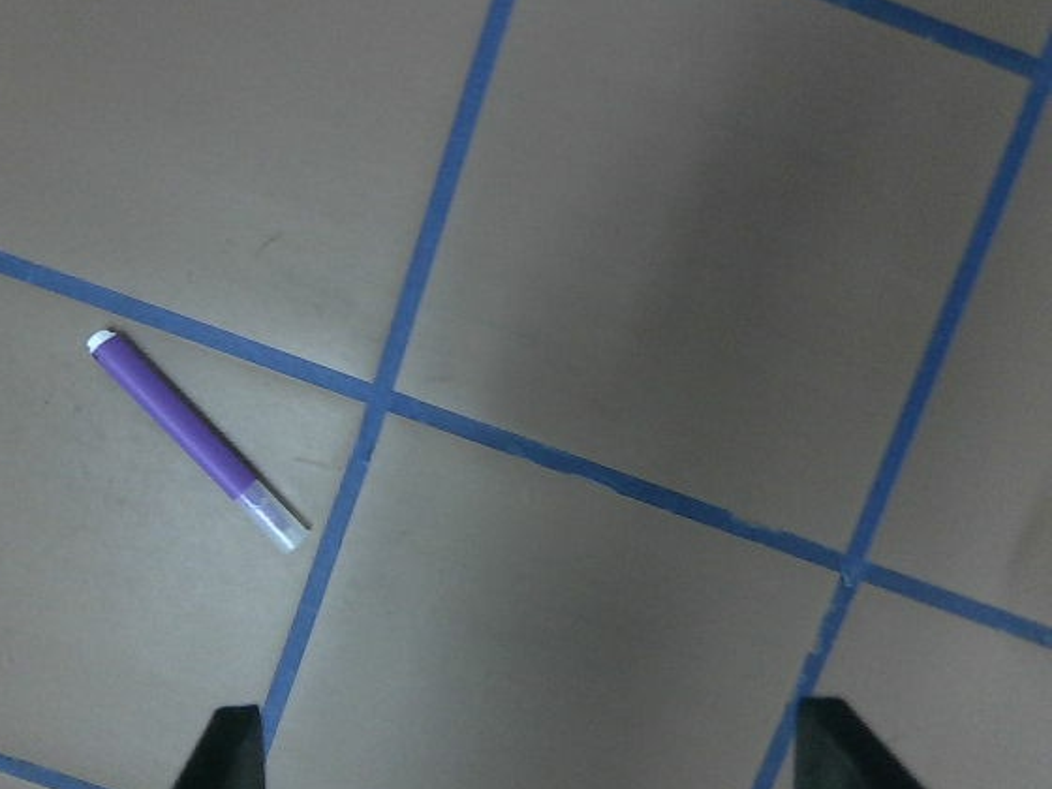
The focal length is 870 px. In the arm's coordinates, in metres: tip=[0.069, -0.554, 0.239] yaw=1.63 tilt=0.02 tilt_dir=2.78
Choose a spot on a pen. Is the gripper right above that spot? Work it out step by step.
Pen: at (115, 352)
Where the gripper would land: (481, 477)
Offset right in the picture ≈ -0.167 m
Offset up in the picture ≈ 0.064 m
Picture right, in the arm's axes = (cos(yaw), sin(yaw)) = (cos(1.63), sin(1.63)) = (-0.059, 0.998)
Picture up, in the arm's axes = (-sin(yaw), cos(yaw)) = (-0.998, -0.059)
Move = offset right × picture right + offset up × picture up = -0.167 × (-0.059, 0.998) + 0.064 × (-0.998, -0.059) = (-0.054, -0.170) m
Target = tip + move = (0.069, -0.554) + (-0.054, -0.170) = (0.015, -0.724) m
Distance to move = √((-0.054)² + (-0.170)²) = 0.178 m
Lined up (within 0.02 m)? 0.178 ≥ 0.02, so no
